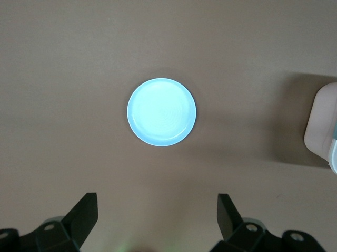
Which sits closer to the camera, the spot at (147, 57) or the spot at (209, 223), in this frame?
The spot at (147, 57)

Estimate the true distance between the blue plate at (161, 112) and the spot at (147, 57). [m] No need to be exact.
0.15 m

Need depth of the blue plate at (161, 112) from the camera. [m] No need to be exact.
0.56 m

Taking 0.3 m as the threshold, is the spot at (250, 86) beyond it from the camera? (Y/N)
Y

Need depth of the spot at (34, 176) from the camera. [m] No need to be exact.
0.61 m

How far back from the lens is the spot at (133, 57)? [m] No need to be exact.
0.54 m

